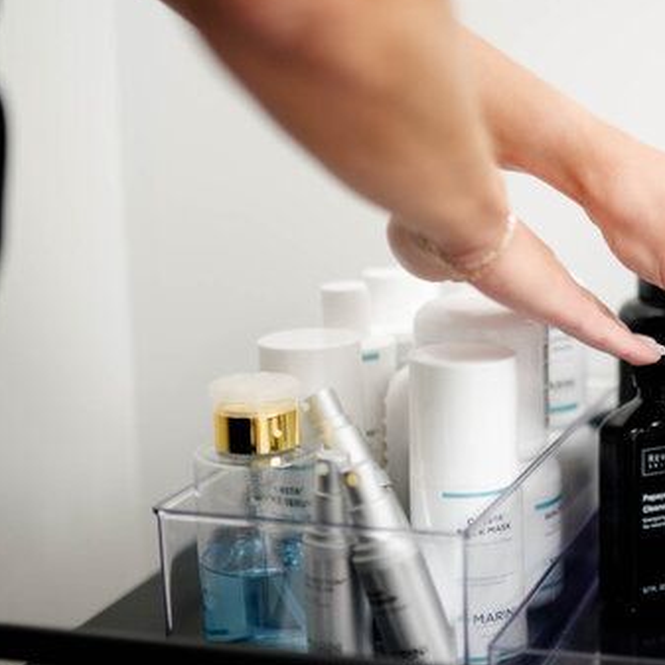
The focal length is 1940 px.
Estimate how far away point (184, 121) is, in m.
1.22
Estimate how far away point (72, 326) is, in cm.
118.7
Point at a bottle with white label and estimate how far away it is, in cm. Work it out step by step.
Pixel: (468, 482)
Endpoints: (456, 344), (480, 664)
Span in pixels = √((480 - 456)² + (664 - 344)²) = 321 px
Real span ≈ 15.6 cm
Distance = focal length · real span / span in pixels = 1940 · 15.6 / 321 = 94.3 cm
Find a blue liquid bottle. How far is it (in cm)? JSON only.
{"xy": [253, 519], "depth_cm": 93.0}
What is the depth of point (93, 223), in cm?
121.0
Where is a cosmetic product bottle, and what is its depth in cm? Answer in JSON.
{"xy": [387, 551], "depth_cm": 90.1}
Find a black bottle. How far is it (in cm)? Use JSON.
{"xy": [660, 498], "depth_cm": 98.0}
